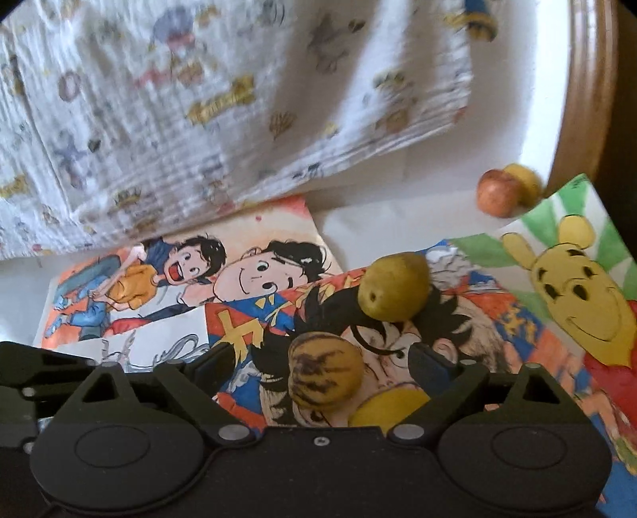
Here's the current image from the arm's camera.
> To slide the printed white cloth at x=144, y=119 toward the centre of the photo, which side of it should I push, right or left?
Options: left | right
left
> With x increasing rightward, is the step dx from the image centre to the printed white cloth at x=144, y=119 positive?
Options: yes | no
no
